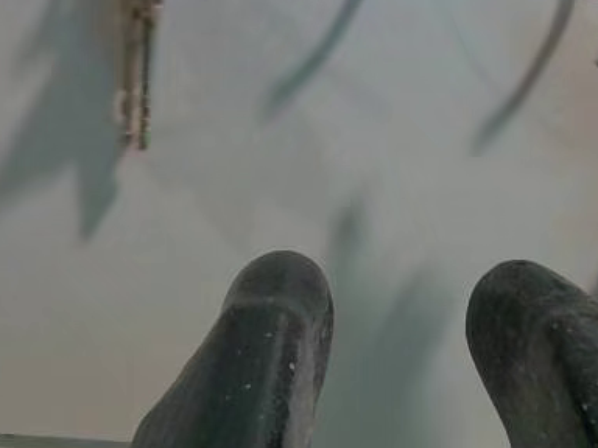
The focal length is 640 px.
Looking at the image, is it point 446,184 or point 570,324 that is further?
point 446,184

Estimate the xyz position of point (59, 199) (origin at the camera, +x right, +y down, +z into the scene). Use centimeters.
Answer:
(-6.4, -0.6, 17.8)

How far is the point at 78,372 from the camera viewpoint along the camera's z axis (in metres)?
0.192

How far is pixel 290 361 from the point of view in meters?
0.070

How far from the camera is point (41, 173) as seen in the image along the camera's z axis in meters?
0.176

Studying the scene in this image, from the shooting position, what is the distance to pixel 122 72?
0.171 metres

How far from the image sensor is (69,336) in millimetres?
188

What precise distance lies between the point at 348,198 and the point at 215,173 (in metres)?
0.039

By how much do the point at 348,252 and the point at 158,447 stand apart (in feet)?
0.440

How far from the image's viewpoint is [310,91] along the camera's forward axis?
17.9 centimetres

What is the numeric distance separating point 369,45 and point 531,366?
0.402 feet

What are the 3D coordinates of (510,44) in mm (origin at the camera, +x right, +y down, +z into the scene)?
(62, -53, 182)

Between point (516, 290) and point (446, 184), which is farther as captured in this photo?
point (446, 184)

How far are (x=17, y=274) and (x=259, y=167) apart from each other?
7.3 centimetres

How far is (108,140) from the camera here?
0.175m

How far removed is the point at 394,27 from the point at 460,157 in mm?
43

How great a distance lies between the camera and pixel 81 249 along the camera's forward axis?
0.182 metres

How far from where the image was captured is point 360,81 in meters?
0.180

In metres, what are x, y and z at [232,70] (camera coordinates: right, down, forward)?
(-0.018, -0.042, 0.175)

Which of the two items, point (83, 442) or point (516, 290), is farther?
point (83, 442)
